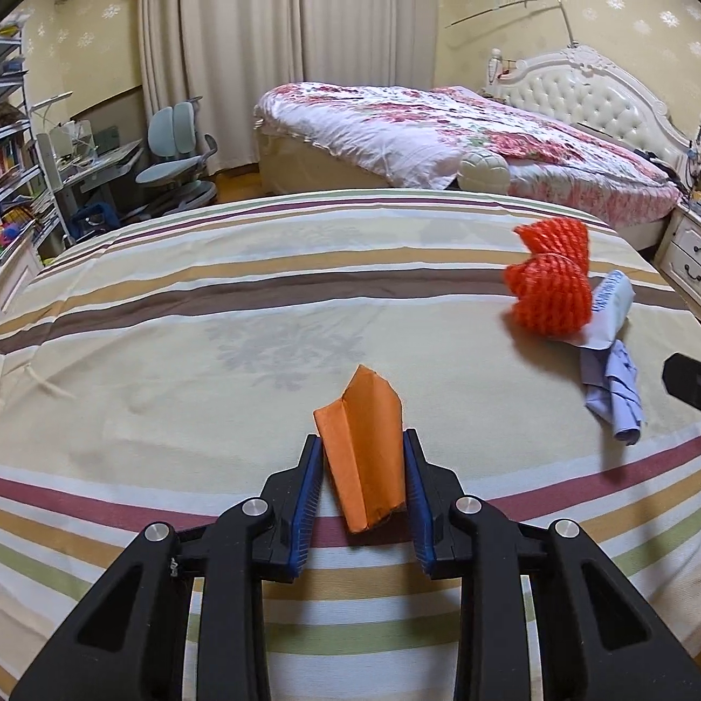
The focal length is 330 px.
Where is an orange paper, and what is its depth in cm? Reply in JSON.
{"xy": [360, 429], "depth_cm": 11.1}
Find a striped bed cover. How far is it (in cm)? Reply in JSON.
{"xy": [162, 371], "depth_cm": 15.6}
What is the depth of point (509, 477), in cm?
11.9
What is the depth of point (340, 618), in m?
0.086
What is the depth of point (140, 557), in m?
0.052
